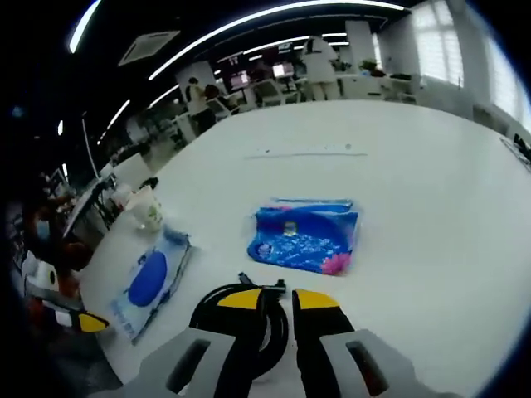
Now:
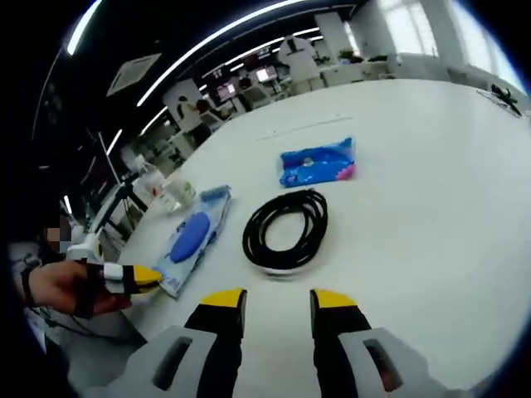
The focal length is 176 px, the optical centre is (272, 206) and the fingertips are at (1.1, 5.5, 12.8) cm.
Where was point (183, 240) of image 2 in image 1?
[141, 281]
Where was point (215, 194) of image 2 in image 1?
[174, 238]
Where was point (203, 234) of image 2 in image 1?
[159, 284]
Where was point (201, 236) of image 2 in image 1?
[157, 286]
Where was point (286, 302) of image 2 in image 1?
out of view
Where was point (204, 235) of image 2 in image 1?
[160, 286]
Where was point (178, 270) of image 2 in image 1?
[135, 315]
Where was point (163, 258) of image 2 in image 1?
[122, 293]
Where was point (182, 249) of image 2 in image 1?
[140, 292]
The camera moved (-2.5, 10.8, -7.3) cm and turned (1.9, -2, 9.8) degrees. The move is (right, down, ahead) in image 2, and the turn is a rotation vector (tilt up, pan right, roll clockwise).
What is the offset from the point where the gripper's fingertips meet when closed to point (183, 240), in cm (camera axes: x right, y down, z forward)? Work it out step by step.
Match in image 1: (141, 281)
Lens distortion: too large to triangulate
Depth: about 28.9 cm
Right of the camera: about -16.4 cm
Down from the camera: about 6.2 cm
Offset = (right, down, depth) - fingertips = (-16.4, 6.2, 28.9) - (1.1, 5.5, 12.8) = (-17.5, 0.7, 16.1) cm
Would the fingertips close on that exact spot? no
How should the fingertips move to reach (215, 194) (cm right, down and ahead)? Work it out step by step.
Match in image 1: (174, 238)
Lens distortion: too large to triangulate
Depth: about 32.7 cm
Right of the camera: about -11.2 cm
Down from the camera: about -2.4 cm
Offset = (right, down, depth) - fingertips = (-11.2, -2.4, 32.7) - (1.1, 5.5, 12.8) = (-12.3, -7.9, 19.9) cm
Would the fingertips close on that exact spot? no
